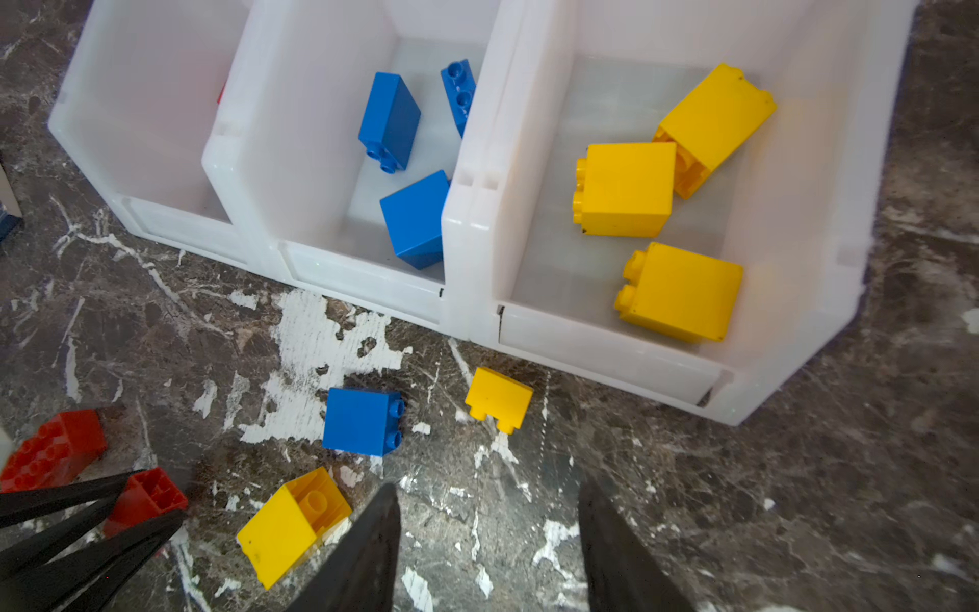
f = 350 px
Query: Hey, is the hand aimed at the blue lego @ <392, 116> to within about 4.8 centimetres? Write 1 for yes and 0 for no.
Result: 0
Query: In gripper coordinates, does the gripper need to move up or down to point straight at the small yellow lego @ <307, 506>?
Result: down
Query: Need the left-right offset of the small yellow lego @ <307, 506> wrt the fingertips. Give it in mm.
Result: 93 millimetres left
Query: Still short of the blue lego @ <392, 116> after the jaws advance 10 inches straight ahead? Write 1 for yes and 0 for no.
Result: 0
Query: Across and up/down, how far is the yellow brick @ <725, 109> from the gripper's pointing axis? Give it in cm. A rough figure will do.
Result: 11 centimetres right, 9 centimetres up
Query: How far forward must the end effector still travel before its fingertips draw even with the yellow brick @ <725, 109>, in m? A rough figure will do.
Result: 0.11 metres
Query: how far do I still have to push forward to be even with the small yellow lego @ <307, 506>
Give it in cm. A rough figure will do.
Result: 6 centimetres
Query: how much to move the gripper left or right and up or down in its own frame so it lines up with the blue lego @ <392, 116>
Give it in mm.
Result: 50 millimetres left, 90 millimetres up
